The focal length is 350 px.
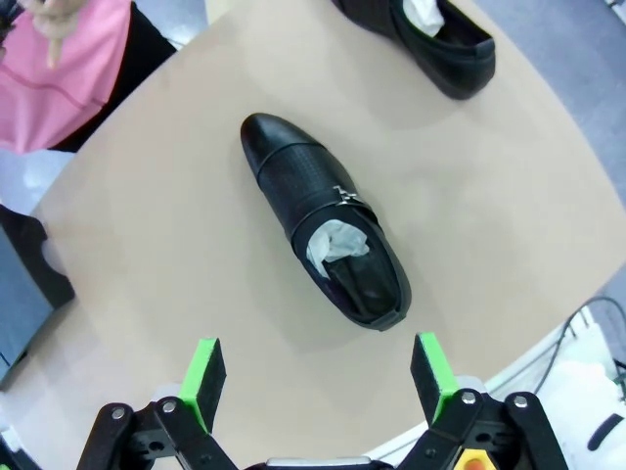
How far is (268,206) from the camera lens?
41.4 centimetres

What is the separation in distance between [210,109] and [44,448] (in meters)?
0.77

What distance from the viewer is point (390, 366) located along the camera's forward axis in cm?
38.9

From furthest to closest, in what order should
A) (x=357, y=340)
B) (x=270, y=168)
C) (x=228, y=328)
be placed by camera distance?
(x=228, y=328)
(x=357, y=340)
(x=270, y=168)

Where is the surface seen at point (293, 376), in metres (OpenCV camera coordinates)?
(-0.023, 0.162, 0.410)

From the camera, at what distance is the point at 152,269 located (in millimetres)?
444

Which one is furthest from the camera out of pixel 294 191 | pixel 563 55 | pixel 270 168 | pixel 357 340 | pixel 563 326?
pixel 563 55

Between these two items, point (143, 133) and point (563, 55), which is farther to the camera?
point (563, 55)

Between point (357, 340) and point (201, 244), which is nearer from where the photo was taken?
point (357, 340)

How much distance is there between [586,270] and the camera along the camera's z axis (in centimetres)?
34.5

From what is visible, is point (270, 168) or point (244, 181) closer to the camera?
point (270, 168)

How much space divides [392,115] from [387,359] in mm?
284

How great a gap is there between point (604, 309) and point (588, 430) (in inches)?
29.62

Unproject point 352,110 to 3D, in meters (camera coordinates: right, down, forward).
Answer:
(0.046, -0.156, 0.396)

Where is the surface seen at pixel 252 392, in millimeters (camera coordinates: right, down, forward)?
(-76, 189, 419)

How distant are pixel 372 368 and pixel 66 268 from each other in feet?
1.60

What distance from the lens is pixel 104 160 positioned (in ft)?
1.51

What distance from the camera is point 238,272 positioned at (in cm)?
42.1

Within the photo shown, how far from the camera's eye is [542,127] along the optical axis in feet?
1.16

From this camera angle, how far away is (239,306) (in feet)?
1.38

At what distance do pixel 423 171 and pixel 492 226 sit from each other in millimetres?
102

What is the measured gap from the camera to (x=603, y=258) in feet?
1.11

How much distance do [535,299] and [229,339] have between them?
0.38 meters
